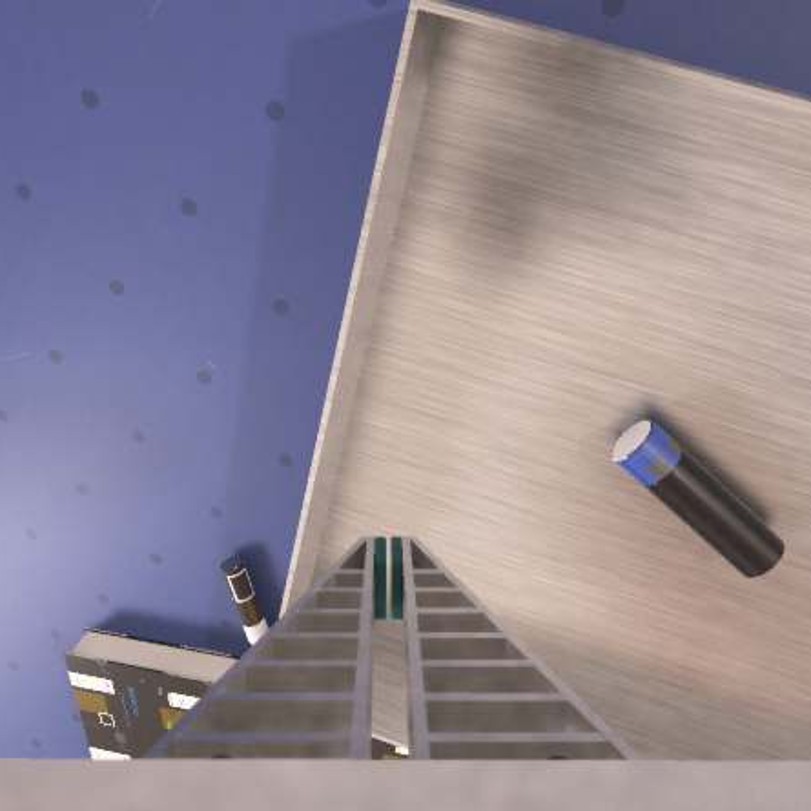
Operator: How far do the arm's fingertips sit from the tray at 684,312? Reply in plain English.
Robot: Straight-line range from the fingertips to the tray at 684,312: 136 mm.
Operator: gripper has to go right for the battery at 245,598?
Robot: No.
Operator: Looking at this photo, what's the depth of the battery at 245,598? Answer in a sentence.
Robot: The picture puts the battery at 245,598 at a depth of 337 mm.
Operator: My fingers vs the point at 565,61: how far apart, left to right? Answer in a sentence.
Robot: Measured sideways from the fingers, the position of the point at 565,61 is 50 mm to the right.
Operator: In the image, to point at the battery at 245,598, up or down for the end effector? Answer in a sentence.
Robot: In this camera frame, the fingers aim at the battery at 245,598 once they move down.
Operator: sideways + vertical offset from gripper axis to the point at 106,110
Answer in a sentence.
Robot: The end effector points straight at the point at 106,110 after shifting 96 mm to the left and 116 mm up.
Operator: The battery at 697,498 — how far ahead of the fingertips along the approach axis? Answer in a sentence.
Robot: The axial distance from the jaws to the battery at 697,498 is 80 mm.
